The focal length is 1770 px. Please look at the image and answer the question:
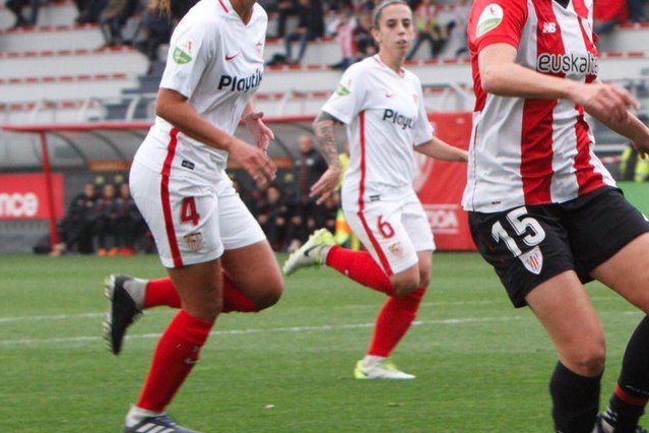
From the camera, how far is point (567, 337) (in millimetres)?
5227

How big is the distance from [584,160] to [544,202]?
0.69ft

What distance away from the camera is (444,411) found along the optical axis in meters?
7.85

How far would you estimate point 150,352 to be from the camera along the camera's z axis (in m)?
11.3

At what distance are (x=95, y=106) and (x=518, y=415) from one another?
78.4 feet

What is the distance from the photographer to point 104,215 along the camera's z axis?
2938cm

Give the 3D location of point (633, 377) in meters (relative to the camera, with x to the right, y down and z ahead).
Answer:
(0.96, 0.50, 5.46)

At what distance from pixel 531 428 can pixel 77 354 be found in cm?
474

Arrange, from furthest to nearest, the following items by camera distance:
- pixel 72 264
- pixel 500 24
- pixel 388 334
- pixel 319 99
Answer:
pixel 319 99 → pixel 72 264 → pixel 388 334 → pixel 500 24

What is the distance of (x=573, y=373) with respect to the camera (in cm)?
527

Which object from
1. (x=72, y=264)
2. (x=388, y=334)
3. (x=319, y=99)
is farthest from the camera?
(x=319, y=99)

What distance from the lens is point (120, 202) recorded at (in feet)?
96.4

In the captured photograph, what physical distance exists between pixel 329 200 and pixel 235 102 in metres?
3.17

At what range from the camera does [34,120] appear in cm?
3070

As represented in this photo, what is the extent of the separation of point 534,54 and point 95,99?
25.6 m

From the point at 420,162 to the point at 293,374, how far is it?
16905 millimetres

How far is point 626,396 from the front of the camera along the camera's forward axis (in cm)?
548

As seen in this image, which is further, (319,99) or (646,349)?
(319,99)

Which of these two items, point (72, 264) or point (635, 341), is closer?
point (635, 341)

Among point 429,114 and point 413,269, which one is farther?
point 429,114

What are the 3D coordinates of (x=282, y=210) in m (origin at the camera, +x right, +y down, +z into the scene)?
(-0.65, -0.09, 27.85)

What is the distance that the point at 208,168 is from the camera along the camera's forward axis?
7392mm

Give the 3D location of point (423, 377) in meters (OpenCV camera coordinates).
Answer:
(0.52, 0.85, 9.37)
